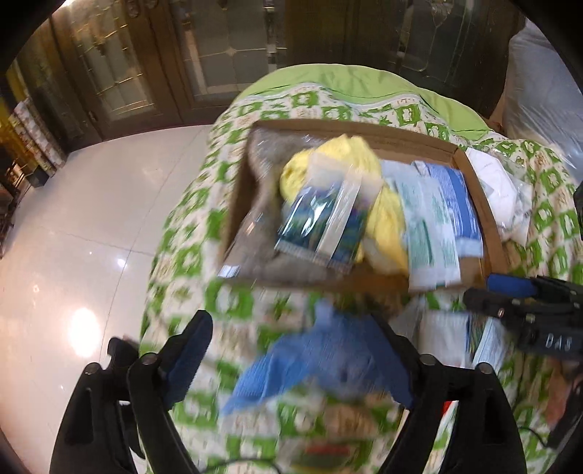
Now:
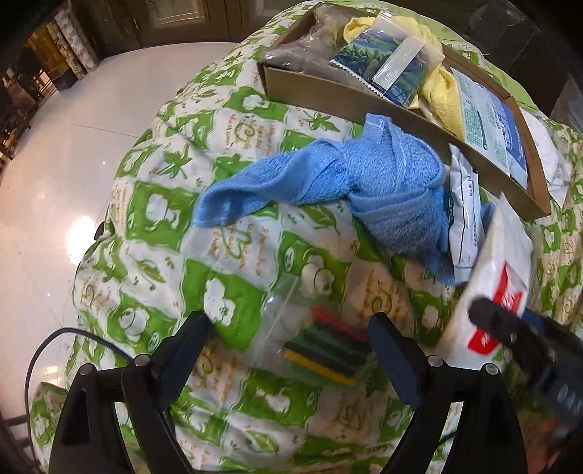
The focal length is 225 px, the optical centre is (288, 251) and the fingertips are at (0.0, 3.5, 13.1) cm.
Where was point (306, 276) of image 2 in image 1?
[298, 423]
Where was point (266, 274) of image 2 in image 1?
[273, 430]
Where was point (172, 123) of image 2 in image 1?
[167, 322]
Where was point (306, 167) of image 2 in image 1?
[280, 369]
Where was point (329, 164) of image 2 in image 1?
[294, 360]
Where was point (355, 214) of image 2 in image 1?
[321, 382]
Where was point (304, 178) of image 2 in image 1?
[281, 377]
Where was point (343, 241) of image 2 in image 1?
[316, 400]
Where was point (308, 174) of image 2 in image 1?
[283, 373]
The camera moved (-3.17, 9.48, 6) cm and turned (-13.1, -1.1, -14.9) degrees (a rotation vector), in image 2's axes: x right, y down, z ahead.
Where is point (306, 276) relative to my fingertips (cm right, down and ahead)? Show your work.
Match in image 1: (298, 423)
Lens distortion: too large to triangulate
Depth ≈ 12.3 cm
Right of the camera = (x - centre x) * depth / focal length = (306 - 288) * 12.3 / 225 = 1.0 cm
Down from the camera = (y - centre y) * depth / focal length = (276 - 251) * 12.3 / 225 = 1.4 cm
From the fingertips = (right, down, depth) - fingertips = (1.0, 1.4, 12.3) - (0.0, 3.5, 13.1) = (1.0, -2.1, -0.8) cm
Between the fingers? no
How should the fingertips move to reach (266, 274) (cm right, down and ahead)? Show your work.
Match in image 1: (273, 430)
Lens distortion: too large to triangulate
Depth ≈ 11.6 cm
Right of the camera = (x - centre x) * depth / focal length = (266 - 288) * 11.6 / 225 = -1.1 cm
Down from the camera = (y - centre y) * depth / focal length = (274 - 251) * 11.6 / 225 = 1.2 cm
From the fingertips = (right, down, depth) - fingertips = (-1.1, 1.2, 11.6) - (0.0, 3.5, 13.1) = (-1.1, -2.3, -1.5) cm
Between the fingers? no
